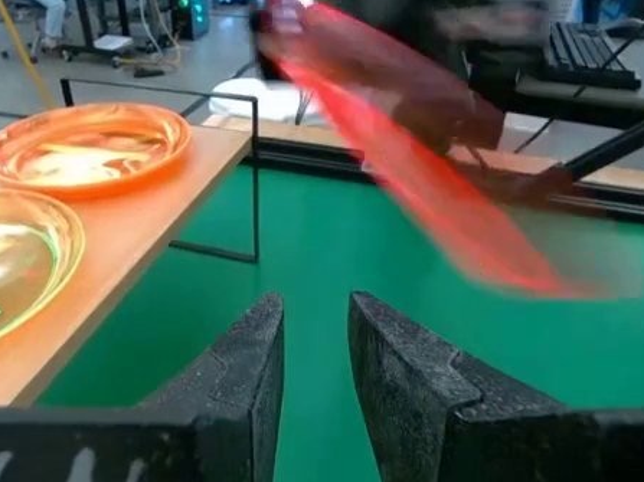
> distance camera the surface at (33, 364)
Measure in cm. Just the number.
19.9
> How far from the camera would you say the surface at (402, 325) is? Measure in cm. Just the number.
8.7
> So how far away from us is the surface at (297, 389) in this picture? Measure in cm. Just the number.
37.4
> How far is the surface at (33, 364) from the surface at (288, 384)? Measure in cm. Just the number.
21.3
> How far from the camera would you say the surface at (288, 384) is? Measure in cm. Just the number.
37.6
